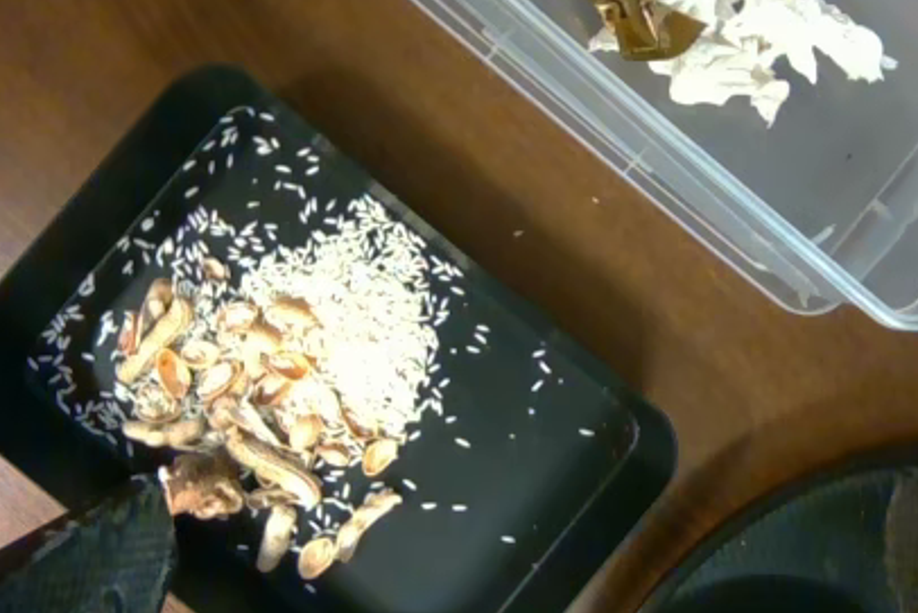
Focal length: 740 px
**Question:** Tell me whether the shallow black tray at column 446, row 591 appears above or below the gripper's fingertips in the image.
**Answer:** Below.

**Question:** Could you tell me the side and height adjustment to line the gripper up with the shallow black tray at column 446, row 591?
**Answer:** 1.7 inches left / 8.7 inches down.

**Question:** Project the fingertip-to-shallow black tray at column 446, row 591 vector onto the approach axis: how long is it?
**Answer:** 6.6 inches.

